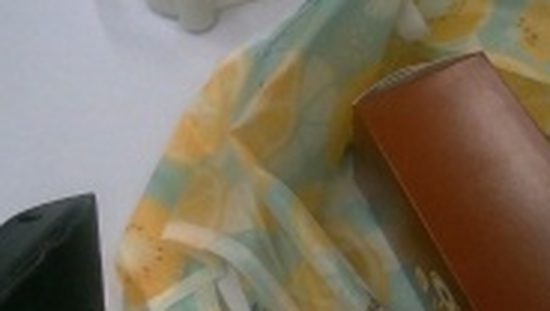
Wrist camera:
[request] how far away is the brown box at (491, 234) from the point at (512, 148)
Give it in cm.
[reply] Approximately 3.1 cm.
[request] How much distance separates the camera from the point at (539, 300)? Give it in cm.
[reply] Approximately 17.5 cm.
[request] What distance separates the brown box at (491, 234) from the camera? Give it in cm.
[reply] Approximately 18.6 cm.
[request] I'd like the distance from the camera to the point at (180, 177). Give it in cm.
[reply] Approximately 24.9 cm.
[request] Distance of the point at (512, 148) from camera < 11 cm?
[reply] No.
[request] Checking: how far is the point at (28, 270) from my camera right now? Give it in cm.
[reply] Approximately 7.4 cm.
